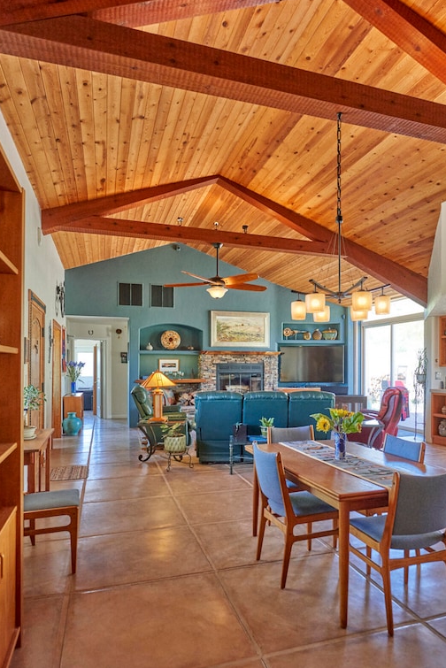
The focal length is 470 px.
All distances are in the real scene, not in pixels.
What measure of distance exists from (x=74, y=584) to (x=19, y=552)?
799 mm

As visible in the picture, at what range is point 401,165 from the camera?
204 inches

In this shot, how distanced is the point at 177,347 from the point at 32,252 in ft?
19.4

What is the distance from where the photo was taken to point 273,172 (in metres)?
6.17

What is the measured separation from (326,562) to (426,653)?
1.03m

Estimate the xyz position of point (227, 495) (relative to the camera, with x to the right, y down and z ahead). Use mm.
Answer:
(53, 1607, 4755)

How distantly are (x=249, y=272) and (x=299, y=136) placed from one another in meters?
5.91

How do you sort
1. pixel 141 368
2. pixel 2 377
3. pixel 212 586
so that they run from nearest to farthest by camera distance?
1. pixel 2 377
2. pixel 212 586
3. pixel 141 368

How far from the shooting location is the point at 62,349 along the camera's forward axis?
844 centimetres

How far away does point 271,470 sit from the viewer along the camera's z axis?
291cm

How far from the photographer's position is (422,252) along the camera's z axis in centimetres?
678

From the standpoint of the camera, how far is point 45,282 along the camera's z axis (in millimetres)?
6256

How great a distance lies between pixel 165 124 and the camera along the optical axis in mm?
4656

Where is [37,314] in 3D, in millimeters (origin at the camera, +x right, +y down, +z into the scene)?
(-2095, -223, 5453)

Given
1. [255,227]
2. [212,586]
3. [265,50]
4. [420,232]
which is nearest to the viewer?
[212,586]

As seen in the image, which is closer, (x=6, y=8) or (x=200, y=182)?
(x=6, y=8)

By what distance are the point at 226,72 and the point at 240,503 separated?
3567 mm

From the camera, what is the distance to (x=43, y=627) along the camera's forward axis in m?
2.48

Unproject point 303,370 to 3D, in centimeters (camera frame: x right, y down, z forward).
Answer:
(197, 88, 1141)

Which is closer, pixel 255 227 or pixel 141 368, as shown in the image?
pixel 255 227

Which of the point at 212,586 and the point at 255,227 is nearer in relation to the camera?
the point at 212,586

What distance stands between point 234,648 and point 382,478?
1.16 m

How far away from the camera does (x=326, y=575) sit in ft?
9.81
